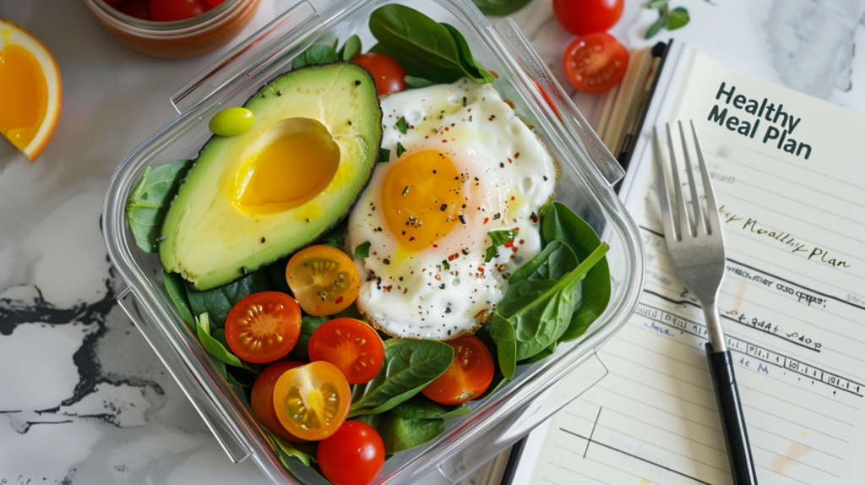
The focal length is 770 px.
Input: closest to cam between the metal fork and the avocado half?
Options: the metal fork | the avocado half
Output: the avocado half
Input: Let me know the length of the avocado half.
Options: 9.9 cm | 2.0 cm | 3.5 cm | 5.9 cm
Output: 9.9 cm
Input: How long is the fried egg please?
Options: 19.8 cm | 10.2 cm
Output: 10.2 cm
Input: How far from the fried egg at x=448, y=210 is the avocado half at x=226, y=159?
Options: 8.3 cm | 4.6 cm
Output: 8.3 cm
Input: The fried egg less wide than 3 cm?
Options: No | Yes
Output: No
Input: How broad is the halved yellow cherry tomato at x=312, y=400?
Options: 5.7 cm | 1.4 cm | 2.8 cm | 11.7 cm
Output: 2.8 cm
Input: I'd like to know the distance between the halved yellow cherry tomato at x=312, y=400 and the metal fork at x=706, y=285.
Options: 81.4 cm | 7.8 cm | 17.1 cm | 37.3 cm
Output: 17.1 cm
